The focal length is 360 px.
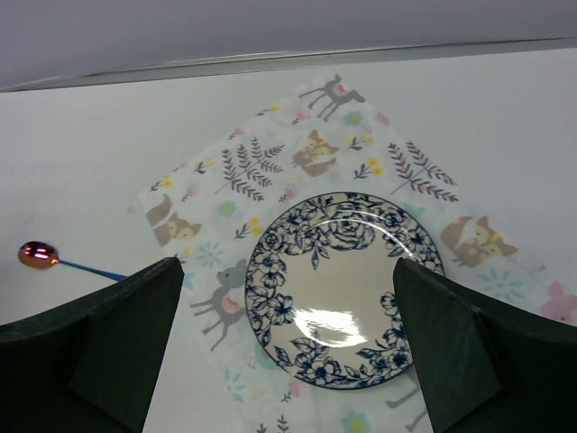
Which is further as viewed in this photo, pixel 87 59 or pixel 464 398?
pixel 87 59

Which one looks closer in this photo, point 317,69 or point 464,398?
point 464,398

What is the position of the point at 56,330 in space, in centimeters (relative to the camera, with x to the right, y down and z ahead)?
(-4.8, 2.4, 7.4)

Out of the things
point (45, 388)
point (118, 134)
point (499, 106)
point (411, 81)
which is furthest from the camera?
point (118, 134)

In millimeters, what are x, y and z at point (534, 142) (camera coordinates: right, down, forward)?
(294, -86, 415)

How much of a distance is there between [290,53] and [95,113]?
14.54 inches

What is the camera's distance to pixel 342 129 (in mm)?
491

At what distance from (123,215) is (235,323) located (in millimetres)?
248

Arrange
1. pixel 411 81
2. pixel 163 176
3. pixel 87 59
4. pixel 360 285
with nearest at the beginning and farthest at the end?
pixel 360 285, pixel 411 81, pixel 163 176, pixel 87 59

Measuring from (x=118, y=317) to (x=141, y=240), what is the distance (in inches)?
16.93

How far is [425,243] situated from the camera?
14.91 inches

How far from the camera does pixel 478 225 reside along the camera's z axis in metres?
0.39

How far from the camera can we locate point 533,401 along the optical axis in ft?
0.21

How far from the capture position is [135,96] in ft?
2.08

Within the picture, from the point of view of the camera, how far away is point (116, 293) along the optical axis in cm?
10.2

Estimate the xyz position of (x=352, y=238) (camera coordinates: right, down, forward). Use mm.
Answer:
(78, 27, 414)

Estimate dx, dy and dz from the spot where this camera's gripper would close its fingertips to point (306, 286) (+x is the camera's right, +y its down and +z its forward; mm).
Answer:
(25, 60, 257)

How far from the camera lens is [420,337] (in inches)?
4.61

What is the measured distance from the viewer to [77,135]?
62.7cm

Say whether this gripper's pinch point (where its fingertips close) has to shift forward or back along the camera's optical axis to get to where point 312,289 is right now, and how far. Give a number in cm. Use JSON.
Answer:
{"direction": "forward", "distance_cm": 25.3}

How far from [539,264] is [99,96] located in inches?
28.79

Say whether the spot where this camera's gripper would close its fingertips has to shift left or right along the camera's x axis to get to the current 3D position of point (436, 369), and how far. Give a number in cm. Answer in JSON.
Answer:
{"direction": "right", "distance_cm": 4.5}

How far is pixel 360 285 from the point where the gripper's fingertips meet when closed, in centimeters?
26.2

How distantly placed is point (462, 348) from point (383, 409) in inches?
11.80

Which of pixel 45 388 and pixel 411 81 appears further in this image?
pixel 411 81

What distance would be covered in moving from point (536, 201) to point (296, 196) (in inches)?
10.77

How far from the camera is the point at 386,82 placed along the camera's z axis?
0.51 metres
